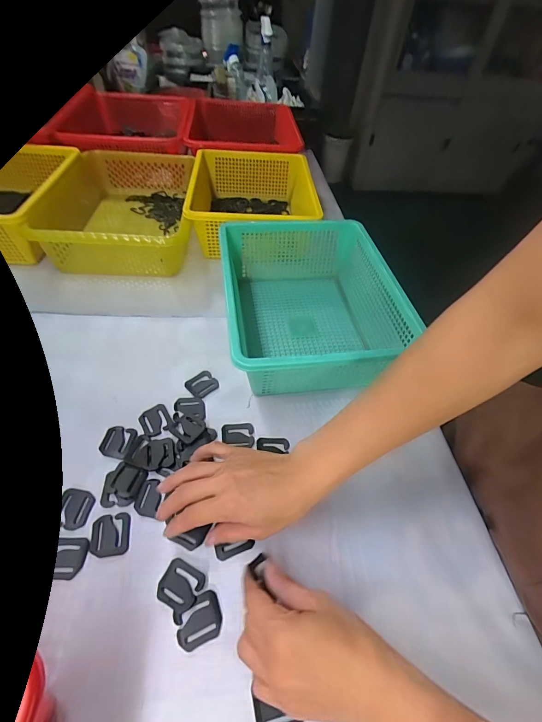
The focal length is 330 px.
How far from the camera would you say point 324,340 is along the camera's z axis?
519 millimetres

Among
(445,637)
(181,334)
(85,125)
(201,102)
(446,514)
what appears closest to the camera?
(445,637)

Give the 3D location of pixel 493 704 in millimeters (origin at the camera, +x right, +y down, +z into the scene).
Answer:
(179, 276, 268)

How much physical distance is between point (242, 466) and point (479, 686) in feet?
0.858

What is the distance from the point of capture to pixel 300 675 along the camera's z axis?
22.1cm

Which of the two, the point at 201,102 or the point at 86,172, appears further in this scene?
the point at 201,102

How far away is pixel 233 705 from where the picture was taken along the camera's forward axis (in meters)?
0.261

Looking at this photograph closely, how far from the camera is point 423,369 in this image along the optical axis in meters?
0.263

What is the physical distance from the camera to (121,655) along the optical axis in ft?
0.902

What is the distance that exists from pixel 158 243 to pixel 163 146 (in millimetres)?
333

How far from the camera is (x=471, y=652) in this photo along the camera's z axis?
0.287 metres

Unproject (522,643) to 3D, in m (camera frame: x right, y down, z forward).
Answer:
(0.223, 0.250, 0.296)

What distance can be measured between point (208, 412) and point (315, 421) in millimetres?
138

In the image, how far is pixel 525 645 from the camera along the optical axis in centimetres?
29.5

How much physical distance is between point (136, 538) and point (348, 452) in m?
0.228

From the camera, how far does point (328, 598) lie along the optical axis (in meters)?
0.260

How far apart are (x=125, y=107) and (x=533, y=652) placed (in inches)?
50.98

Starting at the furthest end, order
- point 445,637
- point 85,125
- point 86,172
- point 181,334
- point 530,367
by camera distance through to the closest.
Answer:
point 85,125 → point 86,172 → point 181,334 → point 445,637 → point 530,367

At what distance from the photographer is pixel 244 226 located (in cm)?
53.6

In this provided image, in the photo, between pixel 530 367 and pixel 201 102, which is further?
pixel 201 102

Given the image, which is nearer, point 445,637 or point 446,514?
point 445,637

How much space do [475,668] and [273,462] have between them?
0.239m

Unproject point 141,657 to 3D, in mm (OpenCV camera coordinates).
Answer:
(-107, 246, 276)
